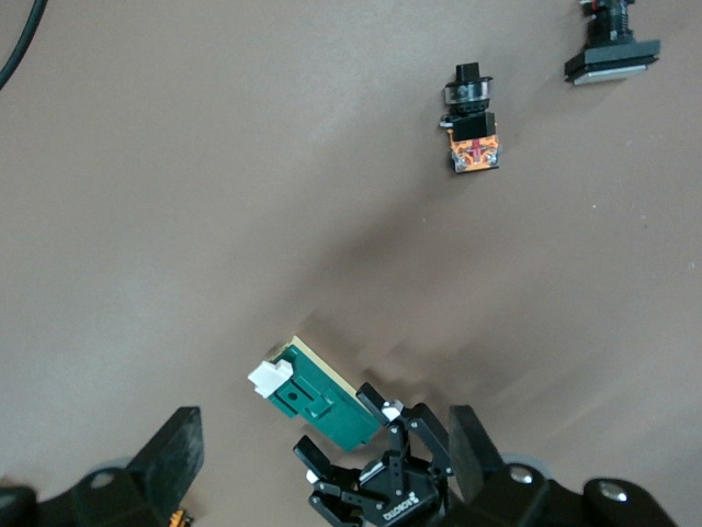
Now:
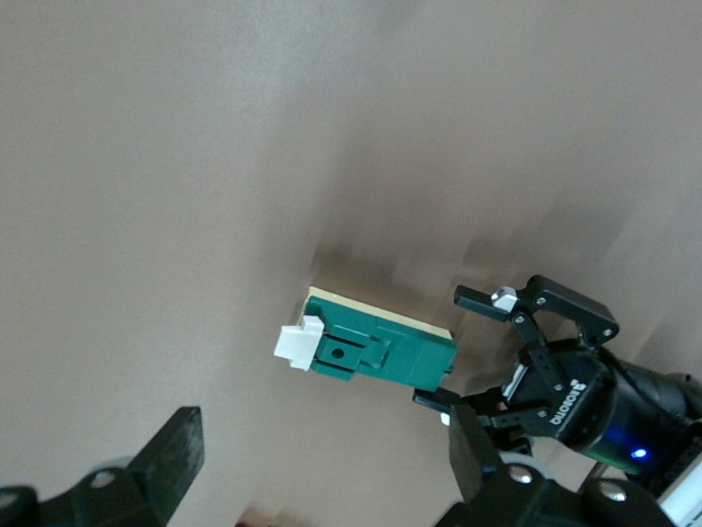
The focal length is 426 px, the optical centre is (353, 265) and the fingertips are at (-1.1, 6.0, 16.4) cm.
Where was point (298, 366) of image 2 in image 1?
[260, 392]
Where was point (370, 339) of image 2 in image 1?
[319, 396]
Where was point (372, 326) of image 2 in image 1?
[325, 387]
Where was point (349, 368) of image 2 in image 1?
[295, 409]
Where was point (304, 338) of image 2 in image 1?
[274, 376]
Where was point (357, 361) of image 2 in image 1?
[303, 407]
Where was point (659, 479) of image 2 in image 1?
out of view
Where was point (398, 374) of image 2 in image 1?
[327, 428]
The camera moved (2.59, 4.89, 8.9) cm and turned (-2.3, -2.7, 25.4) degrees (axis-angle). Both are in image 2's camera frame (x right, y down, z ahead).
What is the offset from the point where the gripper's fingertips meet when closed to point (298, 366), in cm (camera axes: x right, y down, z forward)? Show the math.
In image 1: (260, 392)
Lens distortion: small
With the camera's turn undone = (260, 392) rotated by (2.3, 2.7, -25.4) degrees = (340, 396)
Disparity in x = 340 - 298 = 42 px
Pixels from centre = 340 - 353 = -13 px
Depth = (focal length * move right - pixels from centre * move ahead) / disparity = (426 * 2.59 - (-13) * 8.9) / 42 = (1103.34 - (-115.7)) / 42 = 1219.04 / 42 = 29.0 cm
Right of the camera = (x - centre x) * depth / focal length = (298 - 353) * 29.0 / 426 = -3.7 cm
Down from the camera = (y - centre y) * depth / focal length = (366 - 265) * 29.0 / 426 = 6.9 cm
Offset = (right, down, depth) - fingertips = (-3.7, 6.9, 29.0) - (-1.1, 6.0, 16.4) = (-2.6, 0.9, 12.6) cm
If I closed now, would that point be between the fingertips? no
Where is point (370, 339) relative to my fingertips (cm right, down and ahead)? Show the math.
In image 1: (319, 396)
Lens distortion: small
With the camera's turn undone = (319, 396) rotated by (2.3, 2.7, -25.4) degrees = (394, 376)
Disparity in y = 376 - 339 = 37 px
Pixels from centre = 376 - 265 = 111 px
Depth = (focal length * move down - pixels from centre * move ahead) / disparity = (426 * 4.89 - 111 * 8.9) / 37 = (2083.14 - 987.9) / 37 = 1095.24 / 37 = 29.6 cm
Right of the camera = (x - centre x) * depth / focal length = (370 - 353) * 29.6 / 426 = 1.2 cm
Down from the camera = (y - centre y) * depth / focal length = (339 - 265) * 29.6 / 426 = 5.1 cm
Offset = (right, down, depth) - fingertips = (1.2, 5.1, 29.6) - (-1.1, 6.0, 16.4) = (2.3, -0.9, 13.2) cm
If I closed now, would that point be between the fingertips? no
